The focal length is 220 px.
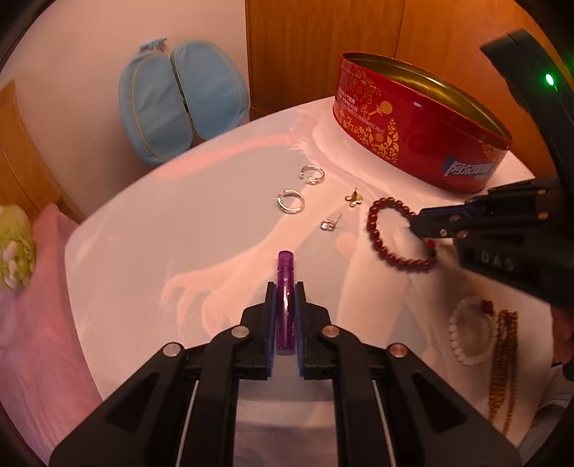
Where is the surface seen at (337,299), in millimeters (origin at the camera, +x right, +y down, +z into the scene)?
(32, 39, 129)

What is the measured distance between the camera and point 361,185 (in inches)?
7.27

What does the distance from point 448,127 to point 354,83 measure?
10.9cm

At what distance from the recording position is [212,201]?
17.0 cm

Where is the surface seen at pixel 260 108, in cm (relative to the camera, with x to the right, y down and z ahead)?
(-13.2, -69.6, 105.7)

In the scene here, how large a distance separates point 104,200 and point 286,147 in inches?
42.41

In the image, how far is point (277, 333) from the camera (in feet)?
0.366

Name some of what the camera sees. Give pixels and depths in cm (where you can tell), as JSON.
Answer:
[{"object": "small silver stud", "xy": [328, 224], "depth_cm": 16.0}, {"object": "white table", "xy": [161, 223], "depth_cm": 15.7}, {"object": "gold flower earring", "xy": [353, 198], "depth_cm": 17.3}, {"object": "white bead bracelet", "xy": [466, 334]}, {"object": "brown bead strand", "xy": [506, 359]}]

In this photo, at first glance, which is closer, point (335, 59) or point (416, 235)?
point (416, 235)

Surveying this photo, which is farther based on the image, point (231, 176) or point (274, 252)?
point (231, 176)

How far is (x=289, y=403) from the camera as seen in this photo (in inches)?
3.69

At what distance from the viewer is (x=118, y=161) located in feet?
2.489

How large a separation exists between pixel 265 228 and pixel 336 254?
53 mm

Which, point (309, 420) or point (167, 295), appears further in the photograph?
point (167, 295)

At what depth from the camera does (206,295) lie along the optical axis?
128mm

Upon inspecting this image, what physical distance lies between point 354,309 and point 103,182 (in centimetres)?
113.2

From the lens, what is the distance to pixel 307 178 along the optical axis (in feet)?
0.611

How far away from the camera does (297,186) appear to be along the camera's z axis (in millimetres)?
181
